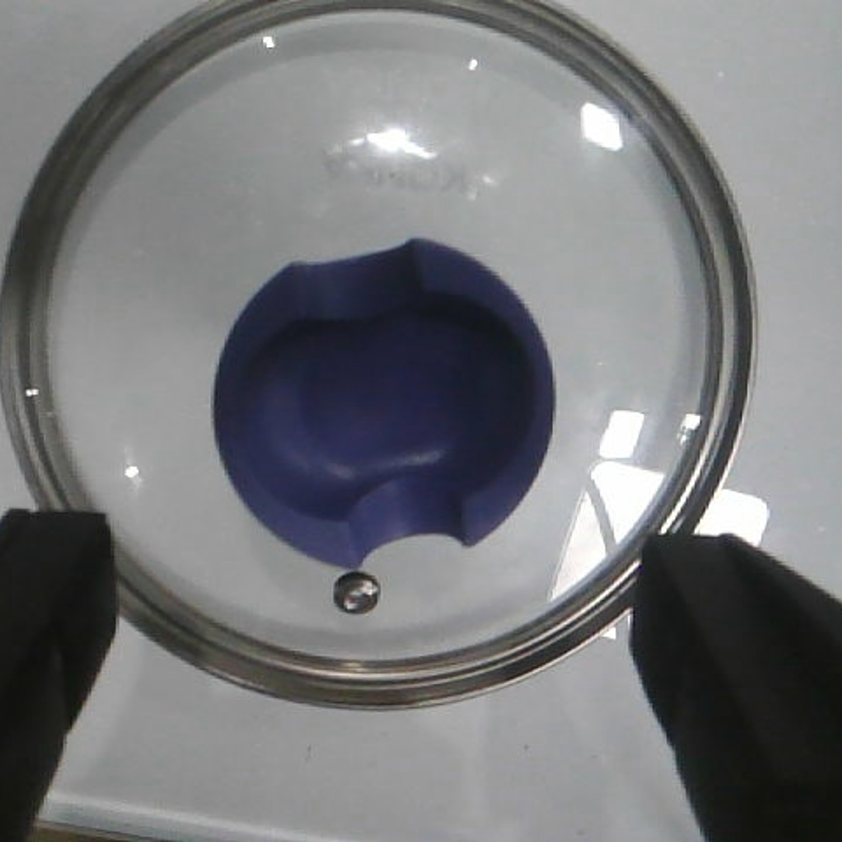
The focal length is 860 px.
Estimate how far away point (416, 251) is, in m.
0.14
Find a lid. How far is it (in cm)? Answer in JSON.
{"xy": [367, 279], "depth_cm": 14.7}
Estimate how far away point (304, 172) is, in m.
0.19
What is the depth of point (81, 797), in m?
0.22
